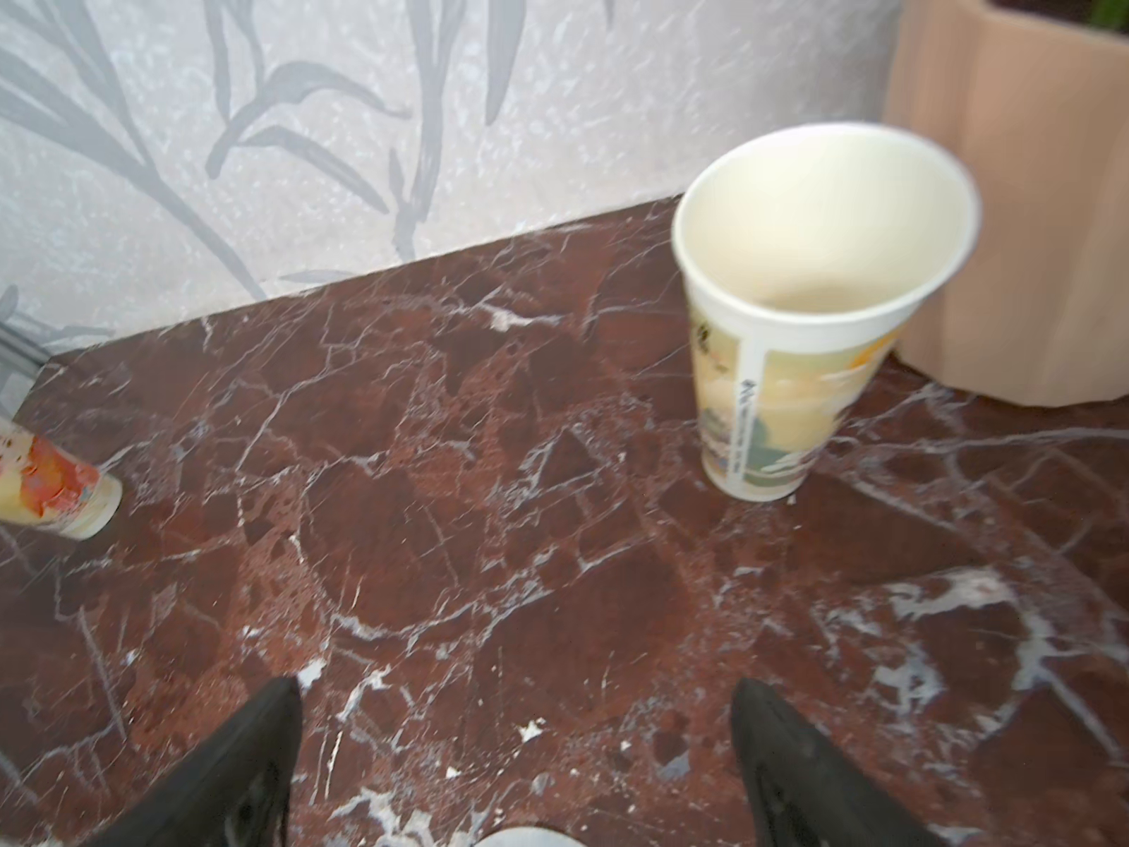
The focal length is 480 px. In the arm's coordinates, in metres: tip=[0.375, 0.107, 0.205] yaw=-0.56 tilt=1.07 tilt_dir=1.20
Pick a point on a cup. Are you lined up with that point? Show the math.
Cup: pixel (825, 224)
Going straight down, the gripper lands at: (631, 735)
Error right in the image ≈ 0.118 m
Error up in the image ≈ 0.166 m
Image right, in the arm's axes = (cos(yaw), sin(yaw)) = (cos(-0.56), sin(-0.56)) = (0.847, -0.531)
Image up, in the arm's axes = (-sin(yaw), cos(yaw)) = (0.531, 0.847)
Move = error right × image right + error up × image up = 0.118 × (0.847, -0.531) + 0.166 × (0.531, 0.847) = (0.188, 0.078) m
Goal = tip + move = (0.375, 0.107) + (0.188, 0.078) = (0.563, 0.185) m
Distance to move = √(0.188² + 0.078²) = 0.204 m
Lined up (within 0.02 m)? 0.204 ≥ 0.02, so no
